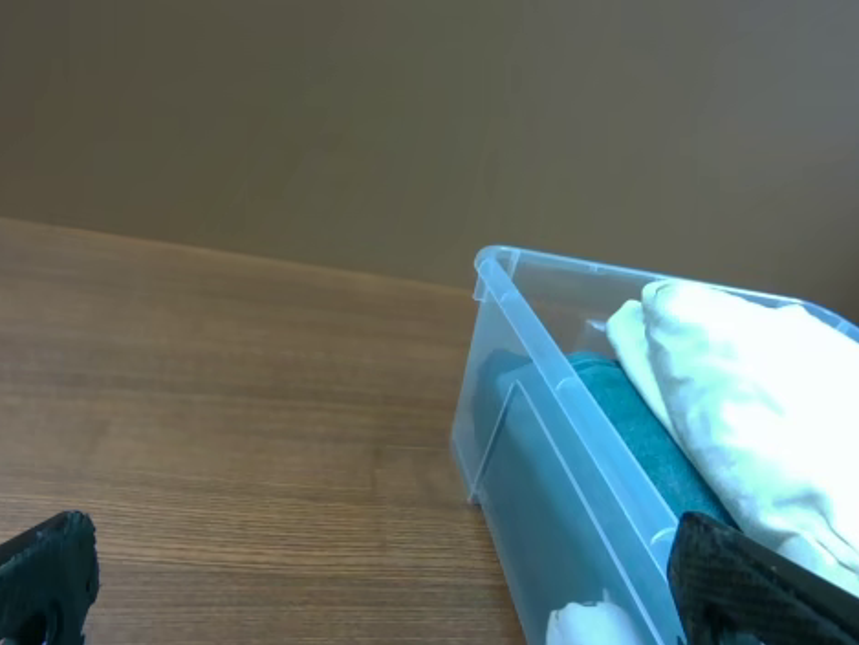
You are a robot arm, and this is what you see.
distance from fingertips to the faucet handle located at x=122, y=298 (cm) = not in view
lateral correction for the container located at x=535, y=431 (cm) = right 7.2
